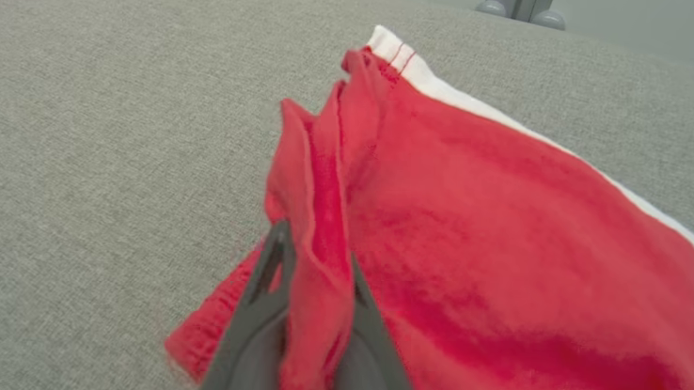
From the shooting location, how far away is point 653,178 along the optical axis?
22.0 cm

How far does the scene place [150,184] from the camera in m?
0.207

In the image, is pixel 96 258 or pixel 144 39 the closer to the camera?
pixel 96 258

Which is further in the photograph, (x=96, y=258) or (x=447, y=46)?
(x=447, y=46)

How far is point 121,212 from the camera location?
19.7 cm

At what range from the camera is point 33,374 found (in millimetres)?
154

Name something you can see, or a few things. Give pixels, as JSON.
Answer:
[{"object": "folded garment", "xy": [488, 265]}]

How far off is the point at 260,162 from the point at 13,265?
0.381ft

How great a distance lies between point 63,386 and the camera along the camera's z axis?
0.499 ft

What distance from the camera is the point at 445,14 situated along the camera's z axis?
0.328 m

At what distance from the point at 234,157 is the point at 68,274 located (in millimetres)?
89

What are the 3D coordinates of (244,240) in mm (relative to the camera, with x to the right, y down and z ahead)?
(-43, 19, 189)

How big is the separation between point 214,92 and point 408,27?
0.136 meters

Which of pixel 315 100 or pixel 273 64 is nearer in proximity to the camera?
pixel 315 100

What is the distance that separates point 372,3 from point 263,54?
0.348 feet

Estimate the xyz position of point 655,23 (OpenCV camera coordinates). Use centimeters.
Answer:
(34.2, -19.0, 55.1)

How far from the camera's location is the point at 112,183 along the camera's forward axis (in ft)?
0.682

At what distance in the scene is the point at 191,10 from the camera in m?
0.315
